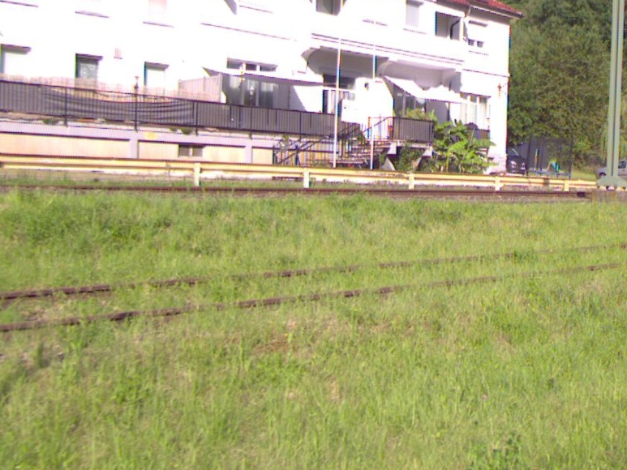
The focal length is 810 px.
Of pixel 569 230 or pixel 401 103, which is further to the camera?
pixel 401 103

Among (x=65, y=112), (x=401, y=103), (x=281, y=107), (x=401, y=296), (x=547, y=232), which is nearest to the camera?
(x=401, y=296)

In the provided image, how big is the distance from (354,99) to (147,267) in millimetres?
27348

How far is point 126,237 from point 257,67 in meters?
22.8

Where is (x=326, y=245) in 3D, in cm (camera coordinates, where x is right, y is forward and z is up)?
(21, 1151, -13)

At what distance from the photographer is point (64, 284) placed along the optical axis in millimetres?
8344

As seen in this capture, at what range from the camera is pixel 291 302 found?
6.29m

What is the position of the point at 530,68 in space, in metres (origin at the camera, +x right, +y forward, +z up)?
(16.63, 59.52, 12.26)

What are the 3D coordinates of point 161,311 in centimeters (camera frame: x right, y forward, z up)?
(-114, 648, -56)

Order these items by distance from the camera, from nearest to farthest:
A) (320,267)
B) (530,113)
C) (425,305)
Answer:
(425,305)
(320,267)
(530,113)

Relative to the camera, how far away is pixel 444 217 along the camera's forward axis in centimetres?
1397

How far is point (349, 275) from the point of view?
8.55m

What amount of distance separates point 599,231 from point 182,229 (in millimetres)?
6452

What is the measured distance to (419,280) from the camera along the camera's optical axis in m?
8.30

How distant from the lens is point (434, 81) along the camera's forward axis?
125ft

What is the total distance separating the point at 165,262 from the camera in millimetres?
9539

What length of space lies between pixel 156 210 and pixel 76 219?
1317 millimetres

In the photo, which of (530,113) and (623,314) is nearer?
(623,314)

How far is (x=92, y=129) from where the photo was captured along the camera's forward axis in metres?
25.8

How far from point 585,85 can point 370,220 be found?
5502 centimetres

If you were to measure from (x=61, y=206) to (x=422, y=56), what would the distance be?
2748 cm

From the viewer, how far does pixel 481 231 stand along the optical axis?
12.8 metres

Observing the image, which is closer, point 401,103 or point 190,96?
point 190,96
